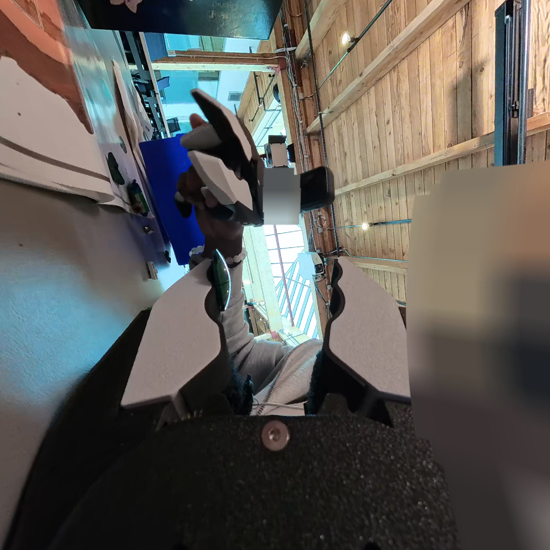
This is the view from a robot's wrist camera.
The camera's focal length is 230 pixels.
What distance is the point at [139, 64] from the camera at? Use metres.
2.06
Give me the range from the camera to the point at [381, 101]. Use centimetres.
298
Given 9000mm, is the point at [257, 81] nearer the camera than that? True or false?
true
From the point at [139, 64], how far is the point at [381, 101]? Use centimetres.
277
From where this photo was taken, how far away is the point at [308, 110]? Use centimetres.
421
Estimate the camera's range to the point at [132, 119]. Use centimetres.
32
